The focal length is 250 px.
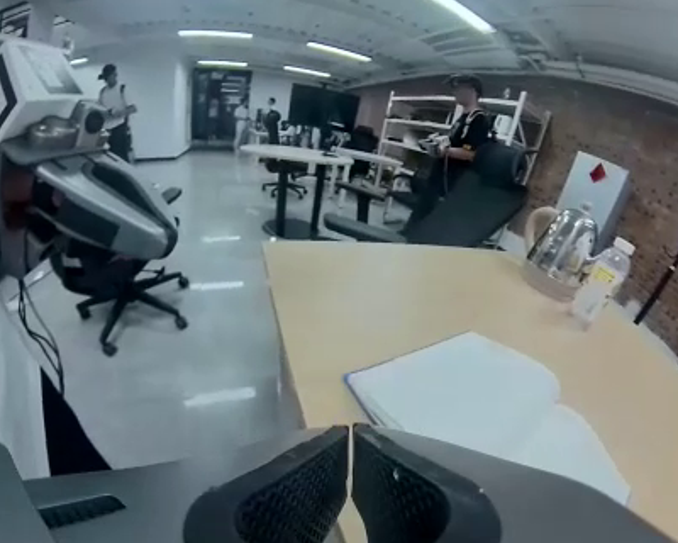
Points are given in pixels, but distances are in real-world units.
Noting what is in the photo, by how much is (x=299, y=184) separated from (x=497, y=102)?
288.5 cm

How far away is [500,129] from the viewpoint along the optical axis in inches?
109.37

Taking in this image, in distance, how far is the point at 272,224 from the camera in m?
2.587

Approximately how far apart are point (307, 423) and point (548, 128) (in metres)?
4.293

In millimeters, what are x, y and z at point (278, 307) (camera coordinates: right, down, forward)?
(-78, 46, 322)

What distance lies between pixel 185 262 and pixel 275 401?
1.327 metres

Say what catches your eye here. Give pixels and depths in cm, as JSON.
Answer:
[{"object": "notebook", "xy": [490, 397], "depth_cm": 23.3}]

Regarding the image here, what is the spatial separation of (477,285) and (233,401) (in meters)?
0.965

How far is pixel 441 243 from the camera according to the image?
917mm

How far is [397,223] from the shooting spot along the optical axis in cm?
341.7

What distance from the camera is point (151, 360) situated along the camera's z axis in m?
0.981

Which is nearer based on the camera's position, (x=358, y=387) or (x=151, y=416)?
(x=358, y=387)

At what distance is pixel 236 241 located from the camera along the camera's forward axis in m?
2.155

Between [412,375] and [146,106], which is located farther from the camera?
[146,106]

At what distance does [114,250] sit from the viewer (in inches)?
5.90

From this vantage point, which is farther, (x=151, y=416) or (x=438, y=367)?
(x=151, y=416)

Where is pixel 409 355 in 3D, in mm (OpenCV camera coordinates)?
(82, 96, 279)

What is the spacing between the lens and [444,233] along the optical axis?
94.2 centimetres
